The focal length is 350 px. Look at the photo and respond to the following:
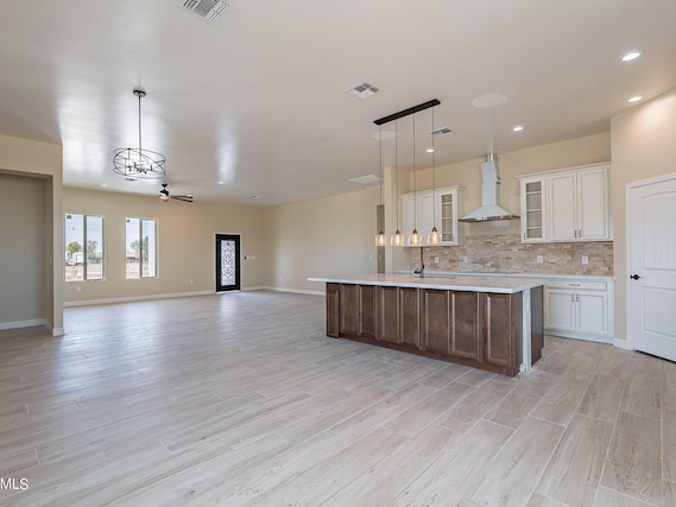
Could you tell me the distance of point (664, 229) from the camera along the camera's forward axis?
4.19 meters

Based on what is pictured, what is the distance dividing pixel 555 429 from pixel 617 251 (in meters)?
3.33

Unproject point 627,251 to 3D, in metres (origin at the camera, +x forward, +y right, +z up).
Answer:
(4.63, 3.65, 0.03)

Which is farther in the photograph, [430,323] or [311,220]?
[311,220]

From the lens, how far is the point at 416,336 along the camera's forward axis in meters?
4.27

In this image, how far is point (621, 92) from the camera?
3983 millimetres

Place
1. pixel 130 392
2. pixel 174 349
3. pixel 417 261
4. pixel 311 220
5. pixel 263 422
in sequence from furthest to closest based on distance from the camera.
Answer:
pixel 311 220 → pixel 417 261 → pixel 174 349 → pixel 130 392 → pixel 263 422

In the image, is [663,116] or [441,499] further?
[663,116]

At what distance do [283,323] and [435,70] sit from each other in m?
4.63

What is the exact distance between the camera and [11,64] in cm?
304

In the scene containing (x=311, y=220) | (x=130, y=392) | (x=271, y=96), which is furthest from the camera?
(x=311, y=220)

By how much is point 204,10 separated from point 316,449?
10.1ft

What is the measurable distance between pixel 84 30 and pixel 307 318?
532cm

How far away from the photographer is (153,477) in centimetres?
193

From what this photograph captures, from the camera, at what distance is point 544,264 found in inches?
229

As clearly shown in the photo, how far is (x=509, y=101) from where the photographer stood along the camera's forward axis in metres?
4.15

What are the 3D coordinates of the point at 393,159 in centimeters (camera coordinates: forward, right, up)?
(658, 102, 174)

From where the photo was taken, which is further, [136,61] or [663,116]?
[663,116]

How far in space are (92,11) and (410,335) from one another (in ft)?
13.8

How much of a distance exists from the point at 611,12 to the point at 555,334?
13.9ft

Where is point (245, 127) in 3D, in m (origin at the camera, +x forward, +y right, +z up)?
(4.79, -1.28, 1.73)

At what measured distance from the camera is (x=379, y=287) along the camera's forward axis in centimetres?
471

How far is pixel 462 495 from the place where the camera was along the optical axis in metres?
1.85
